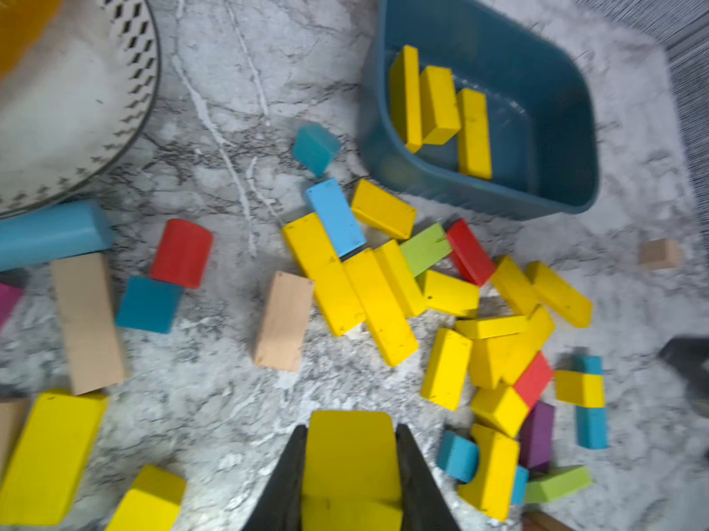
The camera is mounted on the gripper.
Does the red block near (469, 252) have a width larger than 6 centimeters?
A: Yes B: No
B
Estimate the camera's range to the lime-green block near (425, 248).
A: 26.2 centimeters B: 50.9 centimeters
A
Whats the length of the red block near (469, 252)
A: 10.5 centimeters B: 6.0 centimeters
B
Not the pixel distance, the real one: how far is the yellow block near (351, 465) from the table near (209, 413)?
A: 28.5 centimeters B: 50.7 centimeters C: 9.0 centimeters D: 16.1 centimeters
D
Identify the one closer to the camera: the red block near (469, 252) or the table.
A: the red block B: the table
B
